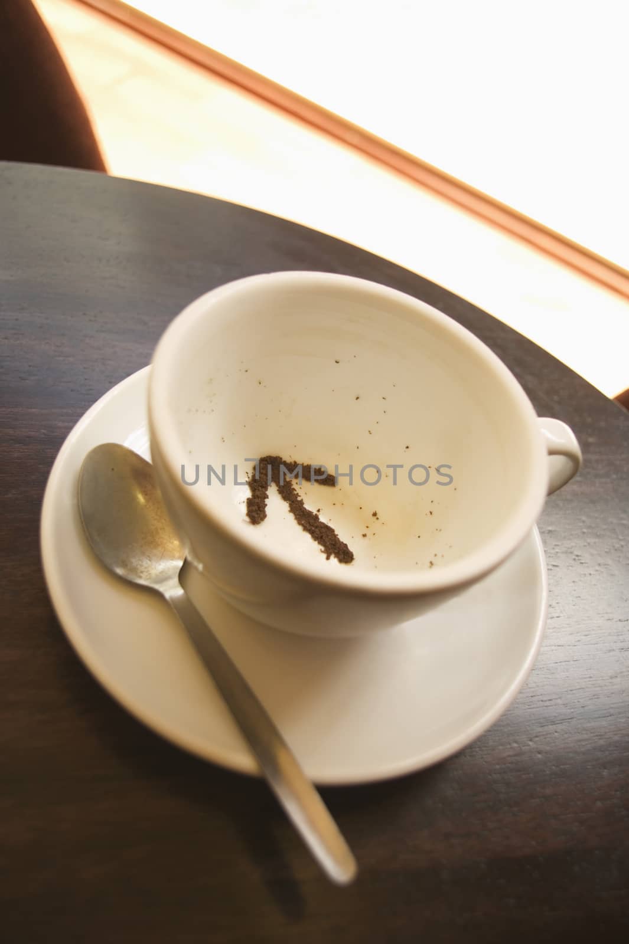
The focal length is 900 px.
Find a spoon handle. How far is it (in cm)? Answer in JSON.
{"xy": [270, 748], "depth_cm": 21.5}
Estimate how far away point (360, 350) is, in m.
0.288
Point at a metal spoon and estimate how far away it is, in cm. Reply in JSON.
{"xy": [157, 567], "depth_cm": 24.7}
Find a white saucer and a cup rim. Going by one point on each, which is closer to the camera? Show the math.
White saucer: pixel (291, 673), depth ≈ 23.8 cm
Cup rim: pixel (346, 574), depth ≈ 20.4 cm
Compare the depths: 20.4 < 23.8
Closer: cup rim
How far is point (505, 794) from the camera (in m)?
0.244
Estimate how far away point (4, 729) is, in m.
0.227
